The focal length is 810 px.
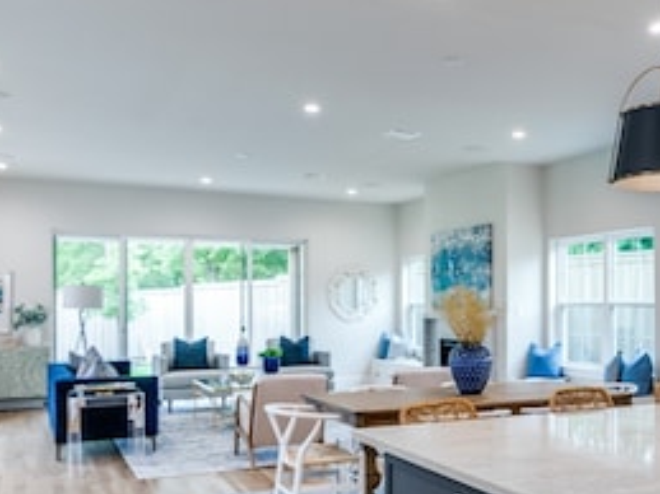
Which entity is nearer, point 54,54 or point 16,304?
point 54,54

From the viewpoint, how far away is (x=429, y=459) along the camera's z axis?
218cm

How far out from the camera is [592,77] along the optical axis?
540 centimetres

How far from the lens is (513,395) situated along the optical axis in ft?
15.8

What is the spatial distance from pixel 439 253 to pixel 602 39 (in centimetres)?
555

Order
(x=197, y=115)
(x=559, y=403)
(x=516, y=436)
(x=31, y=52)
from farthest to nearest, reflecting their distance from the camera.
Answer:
(x=197, y=115) > (x=31, y=52) > (x=559, y=403) > (x=516, y=436)

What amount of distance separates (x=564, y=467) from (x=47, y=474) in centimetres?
564

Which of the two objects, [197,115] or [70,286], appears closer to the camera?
[197,115]

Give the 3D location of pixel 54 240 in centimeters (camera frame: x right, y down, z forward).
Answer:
(-338, -5, 1150)

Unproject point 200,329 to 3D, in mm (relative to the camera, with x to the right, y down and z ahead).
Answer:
(-1703, 1166, 11934)

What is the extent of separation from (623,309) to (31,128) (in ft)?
18.7

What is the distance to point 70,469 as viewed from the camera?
6.97 metres

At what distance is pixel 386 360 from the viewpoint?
11941mm

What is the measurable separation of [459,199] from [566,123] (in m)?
2.97

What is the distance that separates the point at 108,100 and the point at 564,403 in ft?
14.3

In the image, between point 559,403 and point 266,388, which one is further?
point 266,388

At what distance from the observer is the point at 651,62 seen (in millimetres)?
4963

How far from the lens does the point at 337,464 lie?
4.68m

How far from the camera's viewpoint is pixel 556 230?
336 inches

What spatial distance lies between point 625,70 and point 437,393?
2467 millimetres

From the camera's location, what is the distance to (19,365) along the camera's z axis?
10.7 m

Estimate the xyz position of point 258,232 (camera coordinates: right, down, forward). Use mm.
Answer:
(-936, -187, 12247)

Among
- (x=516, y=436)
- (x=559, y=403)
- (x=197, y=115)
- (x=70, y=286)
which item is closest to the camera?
(x=516, y=436)
